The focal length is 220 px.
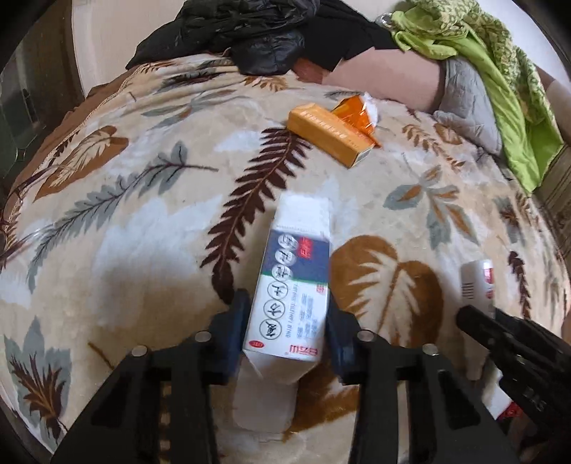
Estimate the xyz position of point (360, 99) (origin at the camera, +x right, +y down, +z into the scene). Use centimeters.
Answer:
(9.9, -17.9, 23.1)

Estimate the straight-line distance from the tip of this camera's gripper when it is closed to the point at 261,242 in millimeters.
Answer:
46

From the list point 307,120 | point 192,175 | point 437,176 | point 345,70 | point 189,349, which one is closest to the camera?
point 189,349

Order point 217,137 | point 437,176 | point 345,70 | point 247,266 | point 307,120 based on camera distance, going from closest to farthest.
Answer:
point 247,266, point 217,137, point 307,120, point 437,176, point 345,70

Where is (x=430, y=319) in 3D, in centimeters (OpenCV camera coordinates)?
(11.4, 6.4, 13.6)

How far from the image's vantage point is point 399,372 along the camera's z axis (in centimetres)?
6.2

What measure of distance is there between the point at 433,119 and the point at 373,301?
60.7cm

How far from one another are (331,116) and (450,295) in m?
0.244

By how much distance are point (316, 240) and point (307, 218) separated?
0.055ft

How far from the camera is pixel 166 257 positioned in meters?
0.139

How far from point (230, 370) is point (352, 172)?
0.730ft

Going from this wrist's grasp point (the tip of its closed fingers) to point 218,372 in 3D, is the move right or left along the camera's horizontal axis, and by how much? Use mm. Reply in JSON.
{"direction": "left", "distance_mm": 23}

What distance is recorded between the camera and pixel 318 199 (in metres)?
0.146

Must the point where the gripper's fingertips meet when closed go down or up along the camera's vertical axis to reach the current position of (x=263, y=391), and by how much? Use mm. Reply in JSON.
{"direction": "down", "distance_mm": 51}

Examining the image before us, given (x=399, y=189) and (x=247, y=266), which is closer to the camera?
(x=247, y=266)

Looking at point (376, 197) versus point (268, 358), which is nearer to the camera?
point (268, 358)

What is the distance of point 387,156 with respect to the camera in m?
0.258

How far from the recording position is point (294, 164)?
220 mm

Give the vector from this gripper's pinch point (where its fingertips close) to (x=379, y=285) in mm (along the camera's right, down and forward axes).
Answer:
(71, 1, 21)

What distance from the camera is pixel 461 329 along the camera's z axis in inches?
4.24

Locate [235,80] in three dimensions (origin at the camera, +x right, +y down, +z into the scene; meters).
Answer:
(-0.098, -0.312, 0.346)

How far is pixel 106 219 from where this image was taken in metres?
0.151

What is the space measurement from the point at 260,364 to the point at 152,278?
0.306 feet

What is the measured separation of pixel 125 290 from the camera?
118 millimetres

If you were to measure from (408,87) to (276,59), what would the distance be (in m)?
0.395

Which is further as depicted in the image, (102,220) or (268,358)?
(102,220)

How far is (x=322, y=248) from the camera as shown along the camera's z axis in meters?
0.117
